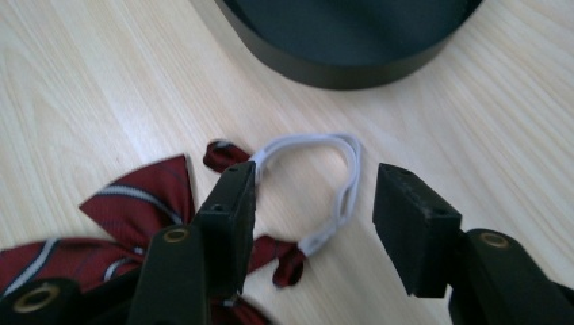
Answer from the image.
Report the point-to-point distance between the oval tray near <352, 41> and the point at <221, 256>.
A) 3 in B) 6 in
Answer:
B
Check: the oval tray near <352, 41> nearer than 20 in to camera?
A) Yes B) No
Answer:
A
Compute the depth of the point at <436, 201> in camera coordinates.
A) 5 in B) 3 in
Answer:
B
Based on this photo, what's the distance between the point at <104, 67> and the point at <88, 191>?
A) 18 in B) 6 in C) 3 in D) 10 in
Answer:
C
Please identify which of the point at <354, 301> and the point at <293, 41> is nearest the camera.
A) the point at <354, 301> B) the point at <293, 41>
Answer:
A
